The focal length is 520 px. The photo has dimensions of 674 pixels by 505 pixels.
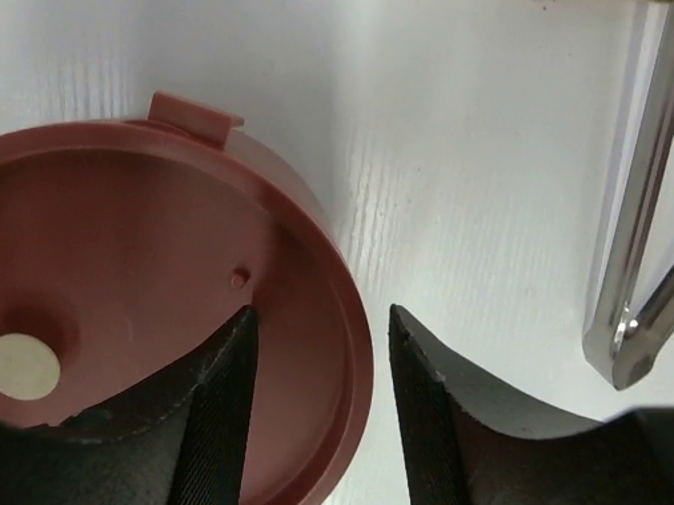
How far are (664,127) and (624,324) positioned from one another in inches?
3.95

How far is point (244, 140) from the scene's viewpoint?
205 millimetres

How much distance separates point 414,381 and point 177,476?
50mm

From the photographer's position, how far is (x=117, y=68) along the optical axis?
0.211 m

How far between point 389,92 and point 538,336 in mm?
145

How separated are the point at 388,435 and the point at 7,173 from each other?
8.56 inches

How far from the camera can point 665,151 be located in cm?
22.2

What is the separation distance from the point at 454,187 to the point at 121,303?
0.505 feet

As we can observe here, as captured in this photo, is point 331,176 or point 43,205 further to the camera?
point 331,176

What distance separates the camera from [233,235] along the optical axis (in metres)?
0.147

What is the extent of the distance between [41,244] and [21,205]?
0.012 m

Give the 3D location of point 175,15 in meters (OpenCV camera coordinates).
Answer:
(-0.066, -0.096, 0.207)

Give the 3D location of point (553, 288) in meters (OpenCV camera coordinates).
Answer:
(0.108, 0.018, 0.261)

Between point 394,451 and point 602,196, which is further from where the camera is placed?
point 394,451

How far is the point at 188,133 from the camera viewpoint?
0.442 ft

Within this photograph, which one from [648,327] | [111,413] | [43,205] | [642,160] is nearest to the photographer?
[111,413]

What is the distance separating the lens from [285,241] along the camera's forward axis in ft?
0.486

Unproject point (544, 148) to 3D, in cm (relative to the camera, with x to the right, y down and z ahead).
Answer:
(9.5, -4.8, 23.9)

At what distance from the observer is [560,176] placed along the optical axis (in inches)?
9.59

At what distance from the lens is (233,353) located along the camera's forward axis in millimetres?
112

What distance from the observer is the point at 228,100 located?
219 millimetres

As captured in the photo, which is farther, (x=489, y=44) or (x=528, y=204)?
(x=528, y=204)

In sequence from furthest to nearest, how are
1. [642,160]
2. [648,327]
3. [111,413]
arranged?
[648,327], [642,160], [111,413]
